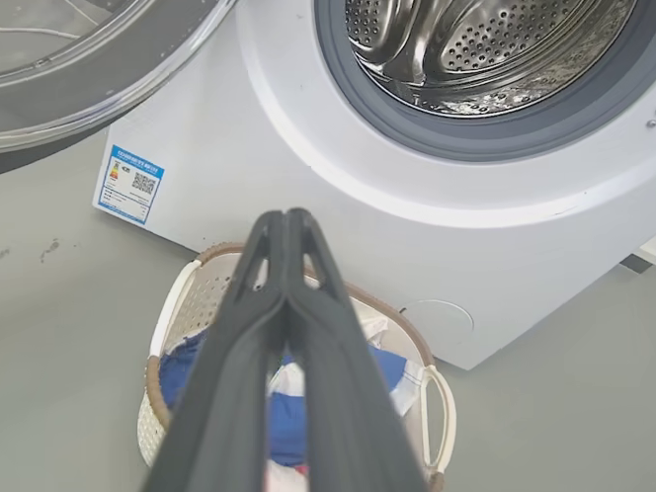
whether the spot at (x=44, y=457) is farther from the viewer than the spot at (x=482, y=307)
No.
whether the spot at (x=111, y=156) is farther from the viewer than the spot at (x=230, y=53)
Yes.
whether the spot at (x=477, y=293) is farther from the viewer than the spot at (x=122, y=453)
Yes.
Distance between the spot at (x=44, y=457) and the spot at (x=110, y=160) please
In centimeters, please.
I'd say 32.7 centimeters.
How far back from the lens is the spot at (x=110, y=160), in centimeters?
Maybe 57.7 centimeters.
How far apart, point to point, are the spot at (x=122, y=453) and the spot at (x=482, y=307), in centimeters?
approx 46.6 centimeters
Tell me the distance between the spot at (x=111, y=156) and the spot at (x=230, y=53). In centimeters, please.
~21.6 centimeters
